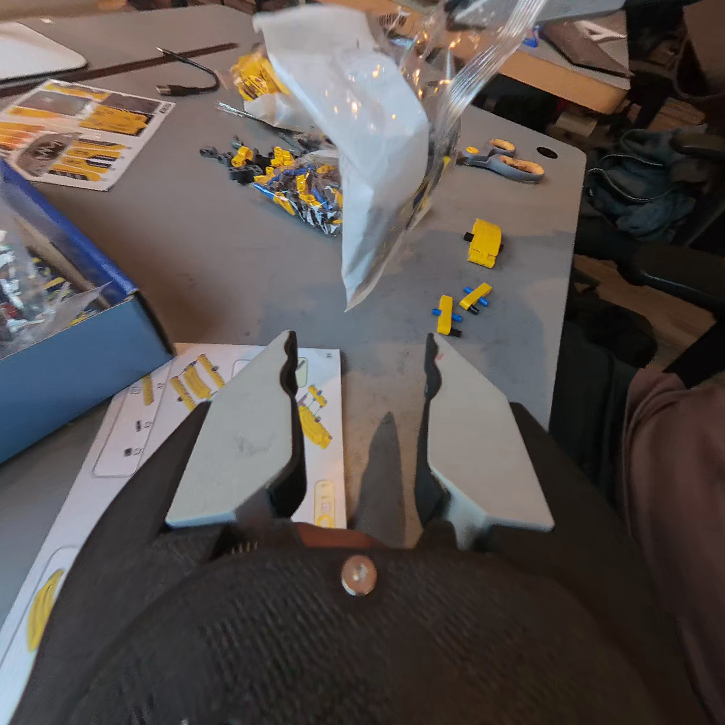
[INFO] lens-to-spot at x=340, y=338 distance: 21.9 centimeters
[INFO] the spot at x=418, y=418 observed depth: 19.6 centimeters
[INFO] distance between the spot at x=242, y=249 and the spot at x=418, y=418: 19.4 centimeters
